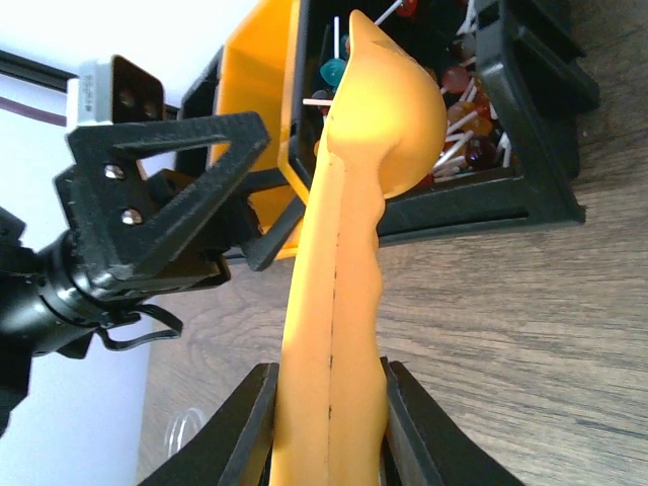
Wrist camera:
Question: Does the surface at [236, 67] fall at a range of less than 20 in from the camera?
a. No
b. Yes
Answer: b

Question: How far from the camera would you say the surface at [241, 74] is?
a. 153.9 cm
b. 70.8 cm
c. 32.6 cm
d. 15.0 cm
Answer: c

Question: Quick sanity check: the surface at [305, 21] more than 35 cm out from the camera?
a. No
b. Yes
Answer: a

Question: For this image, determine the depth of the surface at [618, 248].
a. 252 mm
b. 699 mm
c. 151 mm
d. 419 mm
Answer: c

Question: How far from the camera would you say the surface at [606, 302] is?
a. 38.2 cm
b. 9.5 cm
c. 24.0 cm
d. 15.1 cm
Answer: d

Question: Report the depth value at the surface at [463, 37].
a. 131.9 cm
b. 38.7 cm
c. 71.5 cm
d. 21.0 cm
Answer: d

